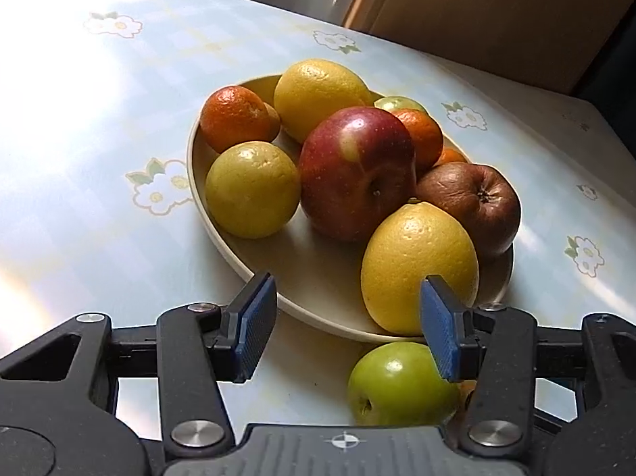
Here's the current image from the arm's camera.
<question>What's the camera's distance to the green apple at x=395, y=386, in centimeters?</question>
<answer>18.2 centimetres</answer>
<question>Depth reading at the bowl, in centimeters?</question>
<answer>25.4 centimetres</answer>
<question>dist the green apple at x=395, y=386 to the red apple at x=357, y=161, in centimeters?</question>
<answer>10.3 centimetres</answer>
